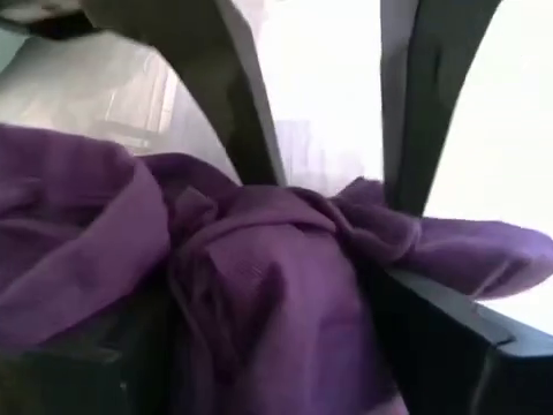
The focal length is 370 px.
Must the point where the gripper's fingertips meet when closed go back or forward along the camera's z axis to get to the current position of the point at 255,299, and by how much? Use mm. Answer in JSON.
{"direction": "back", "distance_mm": 30}

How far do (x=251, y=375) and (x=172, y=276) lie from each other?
0.03 m

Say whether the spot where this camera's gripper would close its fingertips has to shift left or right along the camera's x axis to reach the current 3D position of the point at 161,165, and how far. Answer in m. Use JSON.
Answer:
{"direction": "left", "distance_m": 0.034}

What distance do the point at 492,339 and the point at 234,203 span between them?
2.33 inches

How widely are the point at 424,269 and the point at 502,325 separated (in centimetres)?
2.7

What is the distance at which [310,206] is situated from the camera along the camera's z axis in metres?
0.10

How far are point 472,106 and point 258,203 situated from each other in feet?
0.40

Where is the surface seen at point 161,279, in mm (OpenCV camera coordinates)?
(-27, 17, 84)

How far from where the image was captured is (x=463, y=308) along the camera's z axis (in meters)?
0.07

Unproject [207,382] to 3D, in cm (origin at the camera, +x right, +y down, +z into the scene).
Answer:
(-1.5, 3.8, 7.9)

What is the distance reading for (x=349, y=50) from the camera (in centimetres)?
16.7

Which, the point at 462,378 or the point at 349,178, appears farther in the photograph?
the point at 349,178

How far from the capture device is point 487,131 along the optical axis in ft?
0.52

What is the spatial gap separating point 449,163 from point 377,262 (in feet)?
0.24

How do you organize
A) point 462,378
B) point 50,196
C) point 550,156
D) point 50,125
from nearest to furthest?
point 462,378
point 50,196
point 50,125
point 550,156

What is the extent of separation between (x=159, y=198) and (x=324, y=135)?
78mm

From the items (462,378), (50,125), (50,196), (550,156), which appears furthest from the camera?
(550,156)

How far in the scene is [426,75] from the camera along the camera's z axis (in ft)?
0.28

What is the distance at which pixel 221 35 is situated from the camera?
0.08m

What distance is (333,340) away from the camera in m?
0.09

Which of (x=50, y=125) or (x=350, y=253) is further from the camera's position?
(x=50, y=125)

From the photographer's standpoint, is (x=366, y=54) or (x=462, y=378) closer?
(x=462, y=378)

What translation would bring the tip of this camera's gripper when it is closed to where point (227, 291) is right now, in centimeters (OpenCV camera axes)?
(-1.3, -0.1, -3.0)

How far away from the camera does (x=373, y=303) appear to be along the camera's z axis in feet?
0.33

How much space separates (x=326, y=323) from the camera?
8.7cm

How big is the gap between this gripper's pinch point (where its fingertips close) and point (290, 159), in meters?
0.04

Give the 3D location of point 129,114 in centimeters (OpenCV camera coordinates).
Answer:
(-5.4, -3.4, 13.3)
